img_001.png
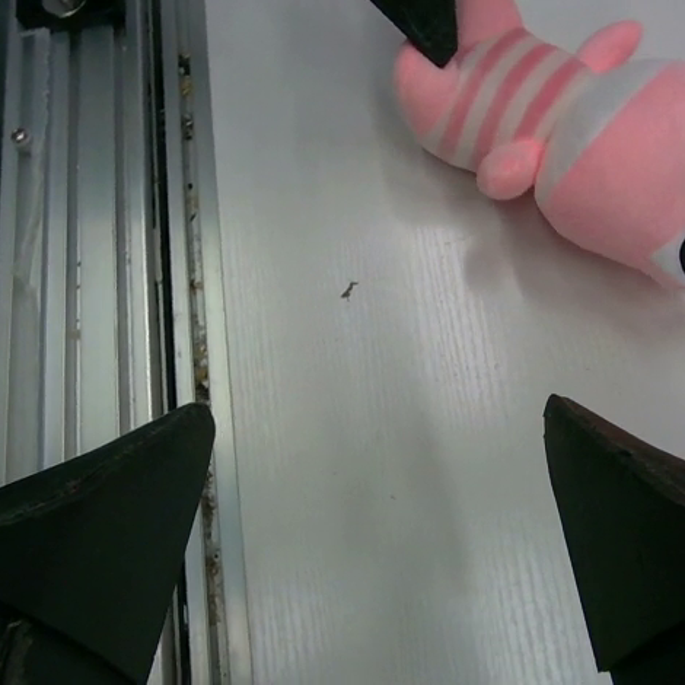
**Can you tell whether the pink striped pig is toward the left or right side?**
right

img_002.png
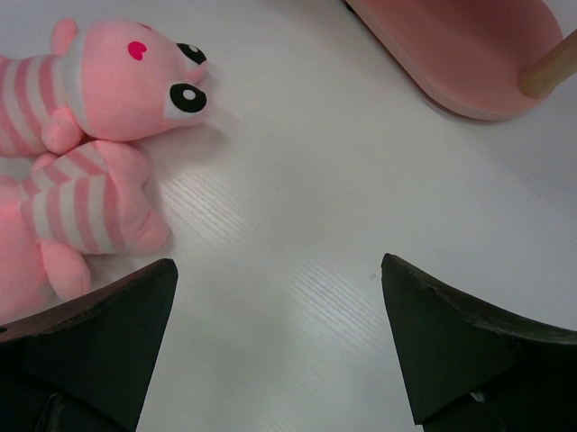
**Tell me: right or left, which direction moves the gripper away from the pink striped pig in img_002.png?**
right

